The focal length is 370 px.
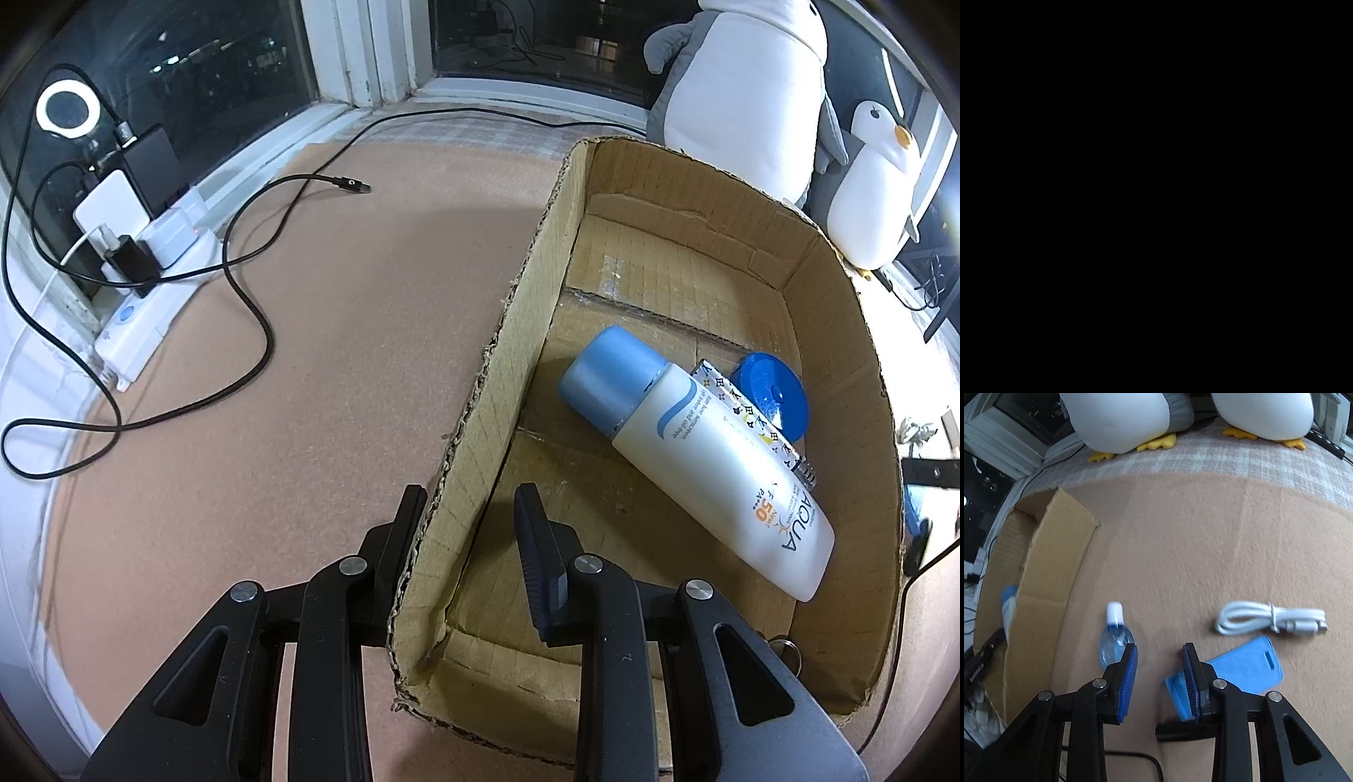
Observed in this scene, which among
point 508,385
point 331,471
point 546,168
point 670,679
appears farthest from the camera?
point 546,168

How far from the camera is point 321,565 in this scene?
12.5 cm

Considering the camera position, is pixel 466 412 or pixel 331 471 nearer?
pixel 466 412

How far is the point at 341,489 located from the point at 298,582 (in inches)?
1.69

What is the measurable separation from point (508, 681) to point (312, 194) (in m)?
0.330

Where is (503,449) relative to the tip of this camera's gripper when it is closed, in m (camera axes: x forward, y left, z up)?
(0.003, -0.012, 0.017)

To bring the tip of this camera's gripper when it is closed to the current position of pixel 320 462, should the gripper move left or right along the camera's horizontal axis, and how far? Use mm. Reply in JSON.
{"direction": "left", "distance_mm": 63}

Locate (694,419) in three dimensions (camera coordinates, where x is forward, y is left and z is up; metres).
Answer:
(0.113, -0.078, -0.007)

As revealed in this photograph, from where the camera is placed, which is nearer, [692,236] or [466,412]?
[466,412]

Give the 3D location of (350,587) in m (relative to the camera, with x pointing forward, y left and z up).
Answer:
(0.069, 0.026, -0.040)

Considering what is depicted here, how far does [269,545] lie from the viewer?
128 mm

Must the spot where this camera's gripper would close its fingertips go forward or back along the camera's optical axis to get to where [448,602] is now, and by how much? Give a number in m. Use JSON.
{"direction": "back", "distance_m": 0.021}

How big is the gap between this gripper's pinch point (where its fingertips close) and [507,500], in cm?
1.3

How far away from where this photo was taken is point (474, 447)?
9.4 cm

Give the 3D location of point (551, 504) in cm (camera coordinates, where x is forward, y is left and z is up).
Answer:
(13.0, -2.9, -3.8)

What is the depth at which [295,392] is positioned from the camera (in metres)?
0.160

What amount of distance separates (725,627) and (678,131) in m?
0.356

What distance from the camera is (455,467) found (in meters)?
0.082

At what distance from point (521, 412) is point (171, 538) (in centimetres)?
17.8

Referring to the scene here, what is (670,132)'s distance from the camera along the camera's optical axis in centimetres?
23.1

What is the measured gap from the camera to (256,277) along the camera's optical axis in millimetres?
201

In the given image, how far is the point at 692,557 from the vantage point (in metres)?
0.115

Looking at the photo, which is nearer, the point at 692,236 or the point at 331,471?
the point at 331,471

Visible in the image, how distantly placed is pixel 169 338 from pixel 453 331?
0.193m

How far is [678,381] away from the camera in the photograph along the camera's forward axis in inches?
4.72

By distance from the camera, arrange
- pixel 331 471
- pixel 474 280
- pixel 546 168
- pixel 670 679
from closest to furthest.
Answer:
pixel 670 679 < pixel 331 471 < pixel 474 280 < pixel 546 168
